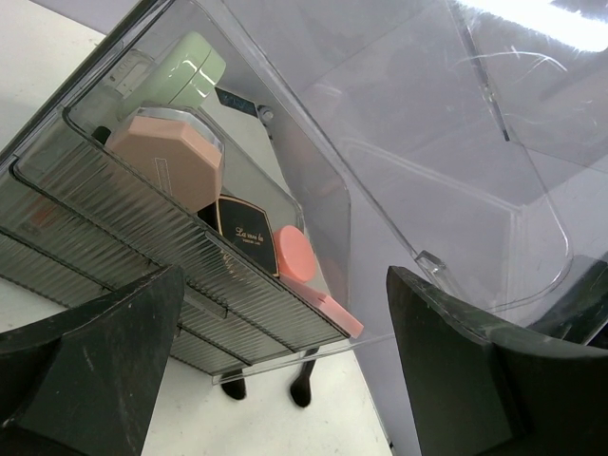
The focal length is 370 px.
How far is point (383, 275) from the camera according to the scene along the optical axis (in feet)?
2.140

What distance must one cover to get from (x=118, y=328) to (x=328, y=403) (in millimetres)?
477

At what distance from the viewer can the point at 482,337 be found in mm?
77

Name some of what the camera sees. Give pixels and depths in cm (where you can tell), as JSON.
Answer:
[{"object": "clear box", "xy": [456, 190]}, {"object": "black compact", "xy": [245, 236], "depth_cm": 28.3}, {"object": "pink puff", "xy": [165, 156], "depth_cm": 19.9}, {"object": "green compact", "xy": [186, 66], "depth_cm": 20.9}]

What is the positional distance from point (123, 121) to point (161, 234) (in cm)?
6.5

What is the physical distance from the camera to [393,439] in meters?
0.658

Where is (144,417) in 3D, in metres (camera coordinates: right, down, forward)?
(-0.047, 0.058, 0.115)

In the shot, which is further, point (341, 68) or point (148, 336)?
point (341, 68)

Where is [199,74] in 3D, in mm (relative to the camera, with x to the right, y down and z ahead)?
(-56, -90, 214)

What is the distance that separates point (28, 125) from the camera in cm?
16.8

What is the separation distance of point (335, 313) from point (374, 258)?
40.2 centimetres

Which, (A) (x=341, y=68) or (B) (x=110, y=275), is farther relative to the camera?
(A) (x=341, y=68)

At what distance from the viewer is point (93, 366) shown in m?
0.087

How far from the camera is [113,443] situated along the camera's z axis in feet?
0.314

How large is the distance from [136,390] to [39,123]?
130 millimetres

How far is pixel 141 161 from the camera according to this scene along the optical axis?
198 millimetres

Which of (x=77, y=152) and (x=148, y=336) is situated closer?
(x=148, y=336)

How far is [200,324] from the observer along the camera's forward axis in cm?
29.0
